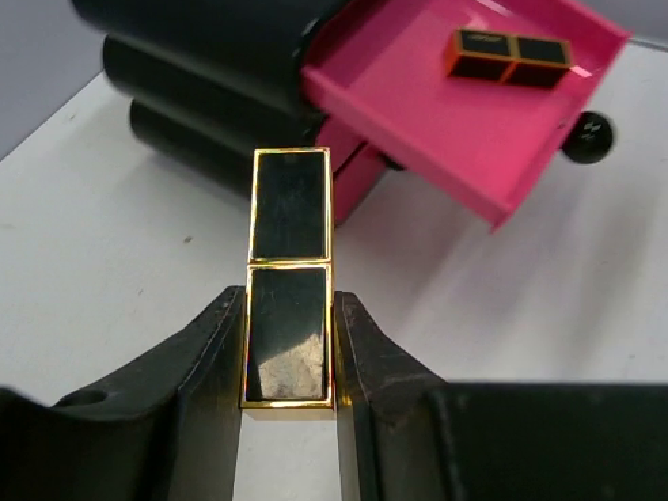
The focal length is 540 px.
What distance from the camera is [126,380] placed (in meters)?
0.082

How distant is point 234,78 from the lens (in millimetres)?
305

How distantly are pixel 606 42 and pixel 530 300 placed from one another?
0.176m

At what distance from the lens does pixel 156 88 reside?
37.2 centimetres

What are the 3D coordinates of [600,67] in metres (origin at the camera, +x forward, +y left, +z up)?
(0.352, -0.174, 0.120)

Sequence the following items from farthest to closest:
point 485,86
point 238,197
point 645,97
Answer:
point 645,97
point 238,197
point 485,86

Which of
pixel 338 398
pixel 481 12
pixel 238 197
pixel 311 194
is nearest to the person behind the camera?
pixel 338 398

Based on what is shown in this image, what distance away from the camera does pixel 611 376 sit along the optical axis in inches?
13.80

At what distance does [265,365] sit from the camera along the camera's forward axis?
5.18 inches

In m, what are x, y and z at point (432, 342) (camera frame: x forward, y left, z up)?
(0.368, -0.067, -0.063)

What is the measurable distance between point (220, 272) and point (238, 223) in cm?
4.7

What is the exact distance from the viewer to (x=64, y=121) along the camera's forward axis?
1.679ft

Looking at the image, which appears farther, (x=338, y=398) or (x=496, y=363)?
(x=496, y=363)

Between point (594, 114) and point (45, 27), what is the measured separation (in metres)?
0.473

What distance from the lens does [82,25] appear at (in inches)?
20.33

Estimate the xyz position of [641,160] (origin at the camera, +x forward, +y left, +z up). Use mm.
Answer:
(449, -255, 74)

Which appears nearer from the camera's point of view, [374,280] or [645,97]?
[374,280]

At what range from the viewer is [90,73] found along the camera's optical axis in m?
0.547

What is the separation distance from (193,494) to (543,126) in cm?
31.1

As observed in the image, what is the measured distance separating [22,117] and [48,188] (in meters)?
0.091

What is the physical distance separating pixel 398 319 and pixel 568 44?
0.690ft

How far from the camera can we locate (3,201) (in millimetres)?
456

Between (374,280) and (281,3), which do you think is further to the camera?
(374,280)
